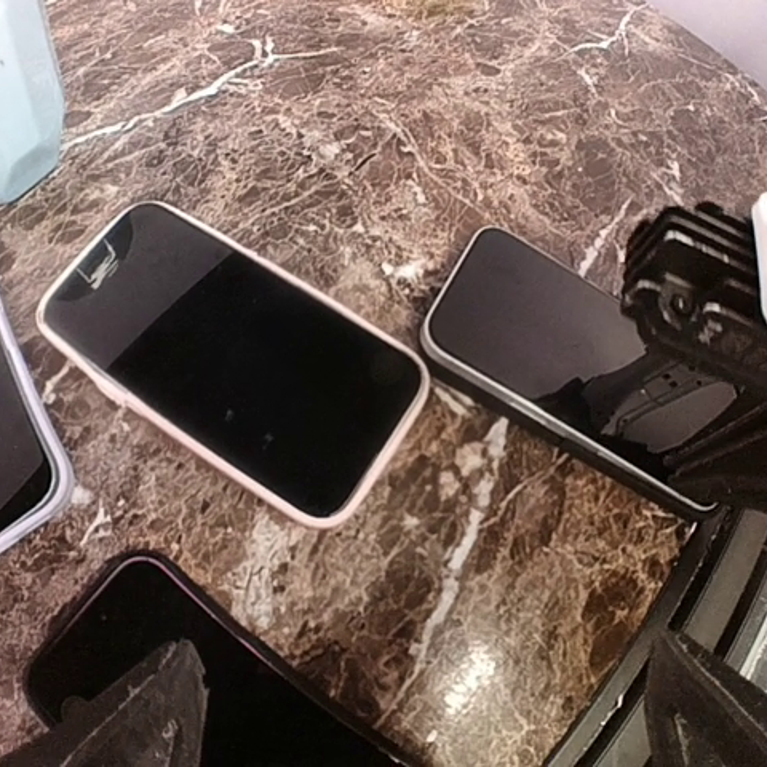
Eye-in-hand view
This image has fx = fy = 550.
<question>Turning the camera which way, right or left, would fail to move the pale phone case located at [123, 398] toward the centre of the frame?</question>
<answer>right</answer>
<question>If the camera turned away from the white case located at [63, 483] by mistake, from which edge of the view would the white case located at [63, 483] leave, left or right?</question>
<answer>left</answer>
